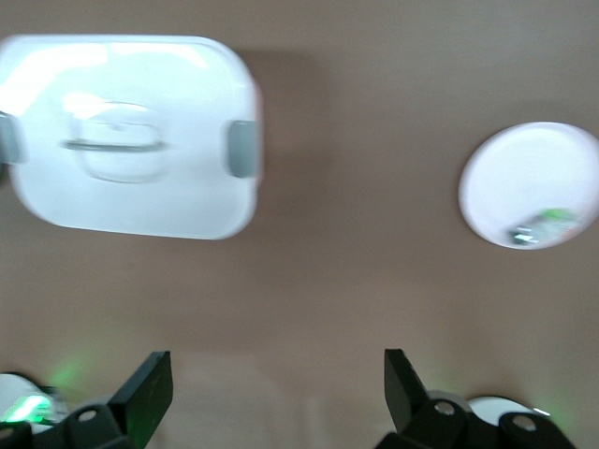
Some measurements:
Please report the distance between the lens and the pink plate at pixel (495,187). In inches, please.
about 21.1 inches
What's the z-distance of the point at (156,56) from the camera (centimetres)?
about 40.5 centimetres
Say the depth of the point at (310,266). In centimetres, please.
about 63.2 centimetres
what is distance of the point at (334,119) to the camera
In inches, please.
about 21.4 inches
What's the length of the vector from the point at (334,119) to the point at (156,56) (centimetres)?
about 25.6 centimetres
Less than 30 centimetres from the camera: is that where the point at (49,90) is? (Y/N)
N
